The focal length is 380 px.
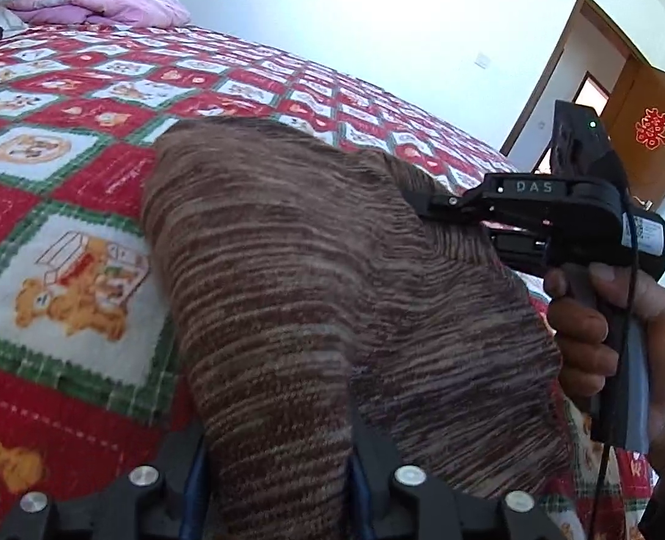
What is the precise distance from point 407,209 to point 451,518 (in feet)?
0.544

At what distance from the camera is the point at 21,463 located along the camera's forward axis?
64 millimetres

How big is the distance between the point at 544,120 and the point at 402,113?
13.349 feet

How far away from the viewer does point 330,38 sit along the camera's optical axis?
1961 millimetres

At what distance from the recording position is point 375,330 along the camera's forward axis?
0.138 meters

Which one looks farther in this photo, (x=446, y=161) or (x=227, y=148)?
(x=446, y=161)

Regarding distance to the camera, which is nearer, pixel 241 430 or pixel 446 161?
pixel 241 430

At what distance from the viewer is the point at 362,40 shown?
6.501ft

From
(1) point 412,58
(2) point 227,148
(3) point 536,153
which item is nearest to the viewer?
(2) point 227,148

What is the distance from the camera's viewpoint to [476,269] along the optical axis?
0.601ft

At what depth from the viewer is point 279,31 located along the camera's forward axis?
1.902 m

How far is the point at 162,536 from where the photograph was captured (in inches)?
2.16

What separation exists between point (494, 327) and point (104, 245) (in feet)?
0.565

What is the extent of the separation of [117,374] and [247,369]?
0.050 m

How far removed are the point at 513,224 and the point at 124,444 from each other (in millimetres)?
212

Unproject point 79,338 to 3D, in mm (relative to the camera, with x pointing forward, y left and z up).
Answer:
(101, 83, -21)

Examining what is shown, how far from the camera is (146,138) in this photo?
9.09 inches

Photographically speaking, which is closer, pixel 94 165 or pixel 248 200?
pixel 248 200

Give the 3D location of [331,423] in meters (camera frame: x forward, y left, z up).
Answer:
(0.083, 0.000, -0.036)

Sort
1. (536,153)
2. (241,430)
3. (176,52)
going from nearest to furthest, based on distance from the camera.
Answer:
1. (241,430)
2. (176,52)
3. (536,153)

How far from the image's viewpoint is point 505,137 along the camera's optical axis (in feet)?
7.814

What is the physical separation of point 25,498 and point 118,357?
0.200 ft

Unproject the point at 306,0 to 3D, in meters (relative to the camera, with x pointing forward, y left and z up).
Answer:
(1.810, 0.078, 1.616)
